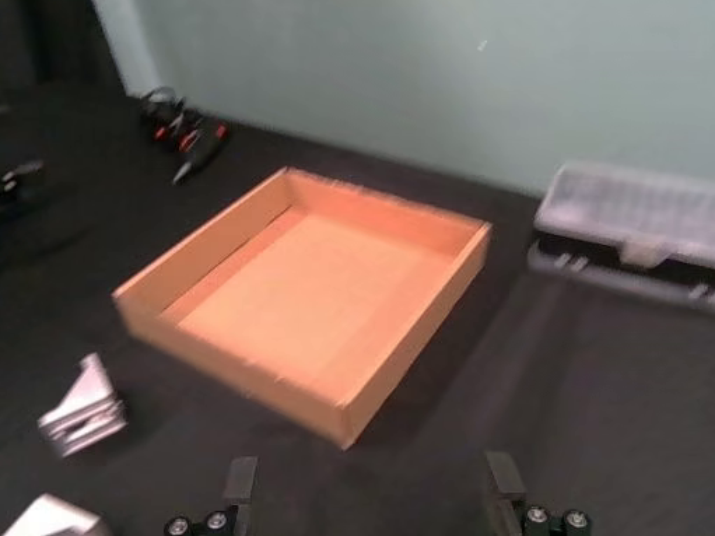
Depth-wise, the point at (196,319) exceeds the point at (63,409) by ten centimetres.
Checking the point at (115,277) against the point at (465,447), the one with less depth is the point at (465,447).
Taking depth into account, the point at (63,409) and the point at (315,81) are seventy-seven centimetres apart.
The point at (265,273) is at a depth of forty-six centimetres.
